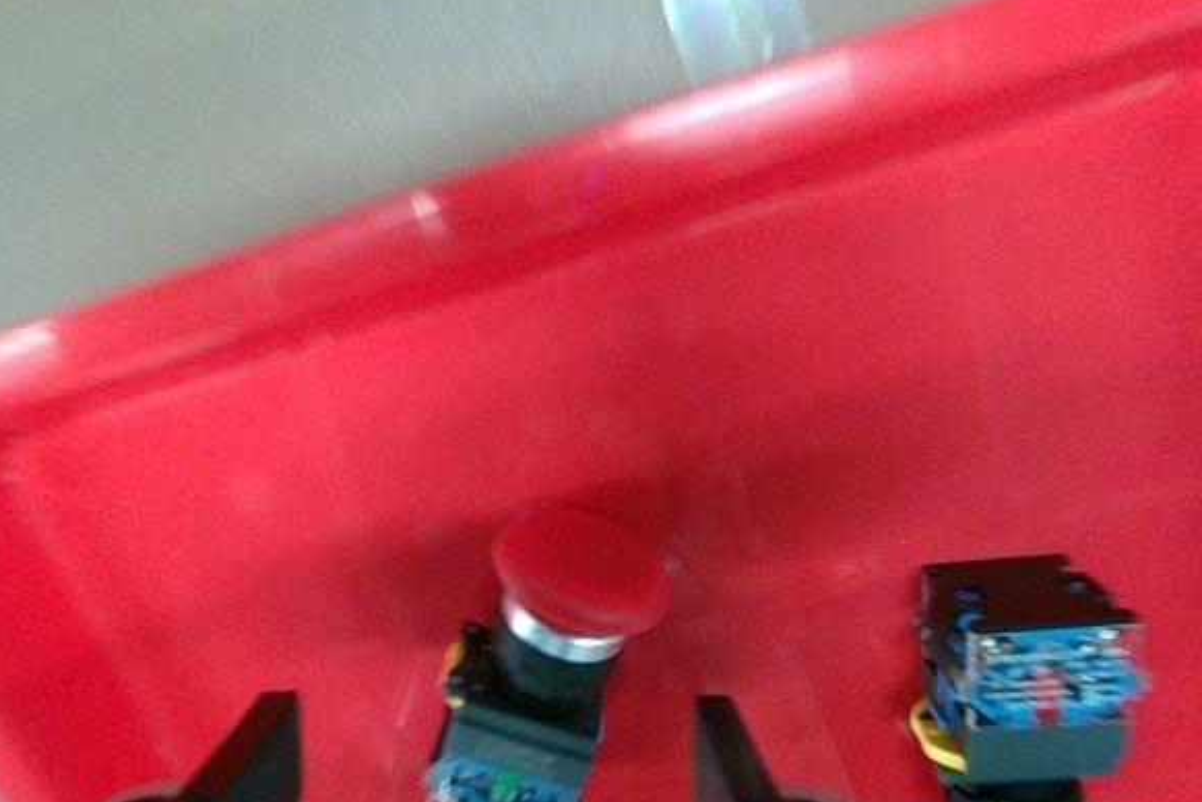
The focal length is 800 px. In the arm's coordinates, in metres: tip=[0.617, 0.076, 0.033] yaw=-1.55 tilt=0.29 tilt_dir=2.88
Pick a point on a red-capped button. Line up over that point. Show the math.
Red-capped button: at (575, 567)
Where the gripper would land: (502, 697)
Error right in the image ≈ 0.017 m
Error up in the image ≈ 0.029 m
Image right, in the arm's axes = (cos(yaw), sin(yaw)) = (cos(-1.55), sin(-1.55)) = (0.021, -1.000)
Image up, in the arm's axes = (-sin(yaw), cos(yaw)) = (1.000, 0.021)
Move = error right × image right + error up × image up = 0.017 × (0.021, -1.000) + 0.029 × (1.000, 0.021) = (0.029, -0.016) m
Goal = tip + move = (0.617, 0.076) + (0.029, -0.016) = (0.646, 0.060) m
Length of the move = √(0.029² + (-0.016)²) = 0.033 m
Lined up before the move (within 0.02 m)? 0.033 ≥ 0.02, so no
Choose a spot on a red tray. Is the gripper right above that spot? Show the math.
Red tray: at (841, 319)
Where the gripper would land: (502, 697)
Error right in the image ≈ 0.071 m
Error up in the image ≈ 0.076 m
Image right, in the arm's axes = (cos(yaw), sin(yaw)) = (cos(-1.55), sin(-1.55)) = (0.021, -1.000)
Image up, in the arm's axes = (-sin(yaw), cos(yaw)) = (1.000, 0.021)
Move = error right × image right + error up × image up = 0.071 × (0.021, -1.000) + 0.076 × (1.000, 0.021) = (0.077, -0.069) m
Goal = tip + move = (0.617, 0.076) + (0.077, -0.069) = (0.694, 0.007) m
Length of the move = √(0.077² + (-0.069)²) = 0.103 m
Lined up (within 0.02 m)? 0.103 ≥ 0.02, so no
